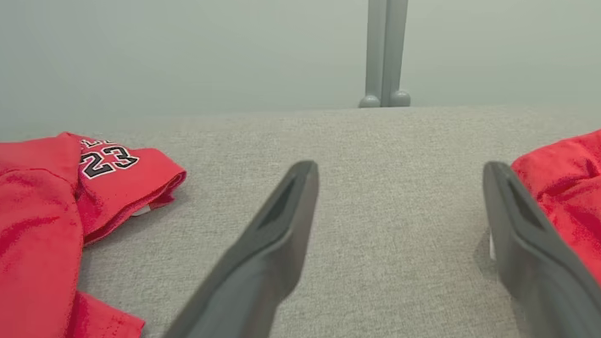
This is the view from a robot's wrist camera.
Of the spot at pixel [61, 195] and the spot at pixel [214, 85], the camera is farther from the spot at pixel [214, 85].
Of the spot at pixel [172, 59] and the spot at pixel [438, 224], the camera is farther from the spot at pixel [172, 59].
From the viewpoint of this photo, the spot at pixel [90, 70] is 0.753 metres away.
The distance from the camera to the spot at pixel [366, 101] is 0.793 metres.
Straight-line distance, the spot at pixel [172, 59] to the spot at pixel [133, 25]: 0.075 metres.
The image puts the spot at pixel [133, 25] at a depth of 0.713 metres.
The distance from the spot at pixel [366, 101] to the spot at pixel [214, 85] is 0.278 metres.
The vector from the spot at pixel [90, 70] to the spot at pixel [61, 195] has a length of 0.535 metres.
